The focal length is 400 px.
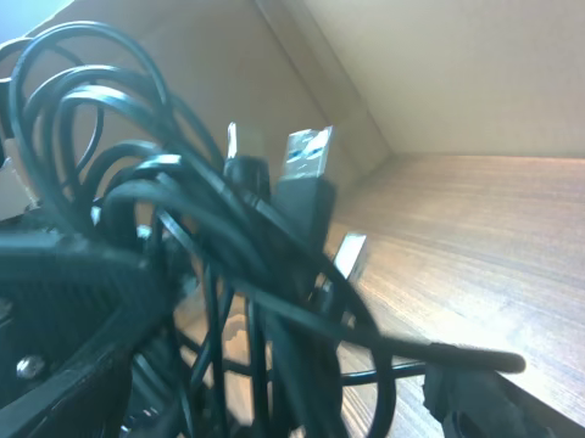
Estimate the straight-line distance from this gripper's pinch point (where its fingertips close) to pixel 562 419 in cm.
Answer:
5.5

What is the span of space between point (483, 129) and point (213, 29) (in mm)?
647

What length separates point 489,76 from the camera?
671mm

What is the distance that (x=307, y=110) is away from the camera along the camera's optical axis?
1.025 m

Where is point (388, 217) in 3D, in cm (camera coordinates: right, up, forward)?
(20.3, 0.4, 84.5)

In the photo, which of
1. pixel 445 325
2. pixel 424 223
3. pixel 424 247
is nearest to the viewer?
pixel 445 325

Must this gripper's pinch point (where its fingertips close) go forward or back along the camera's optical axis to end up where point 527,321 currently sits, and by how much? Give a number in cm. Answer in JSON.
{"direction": "forward", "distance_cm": 36.4}

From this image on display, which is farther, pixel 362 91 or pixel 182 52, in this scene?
pixel 362 91

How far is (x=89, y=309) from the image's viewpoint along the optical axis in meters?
0.111

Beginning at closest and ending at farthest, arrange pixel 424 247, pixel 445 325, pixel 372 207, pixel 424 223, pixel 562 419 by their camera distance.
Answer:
pixel 562 419 → pixel 445 325 → pixel 424 247 → pixel 424 223 → pixel 372 207

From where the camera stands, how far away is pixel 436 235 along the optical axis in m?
0.694

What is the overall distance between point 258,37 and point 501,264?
755 millimetres

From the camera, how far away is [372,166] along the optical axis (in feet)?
3.613

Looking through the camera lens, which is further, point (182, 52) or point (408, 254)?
point (182, 52)

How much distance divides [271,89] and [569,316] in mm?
793

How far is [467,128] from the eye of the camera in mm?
806

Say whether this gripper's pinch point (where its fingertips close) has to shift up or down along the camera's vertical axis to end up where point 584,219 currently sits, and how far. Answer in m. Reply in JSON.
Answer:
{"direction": "up", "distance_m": 0.034}

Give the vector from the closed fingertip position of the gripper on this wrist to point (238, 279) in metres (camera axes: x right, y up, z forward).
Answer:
(-0.011, 0.020, 0.003)

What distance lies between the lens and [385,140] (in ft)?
3.591

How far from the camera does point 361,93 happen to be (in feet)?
3.389

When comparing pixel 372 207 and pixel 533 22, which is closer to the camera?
pixel 533 22

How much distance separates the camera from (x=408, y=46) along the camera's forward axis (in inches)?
30.49

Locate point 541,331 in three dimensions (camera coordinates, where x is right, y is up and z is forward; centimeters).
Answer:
(27.5, -12.5, 43.9)

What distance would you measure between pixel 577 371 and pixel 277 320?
16.59 inches

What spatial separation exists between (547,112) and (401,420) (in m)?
0.520

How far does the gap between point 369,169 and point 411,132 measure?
0.168 m

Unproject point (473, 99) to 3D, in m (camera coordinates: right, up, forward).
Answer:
(0.336, 0.223, 0.736)
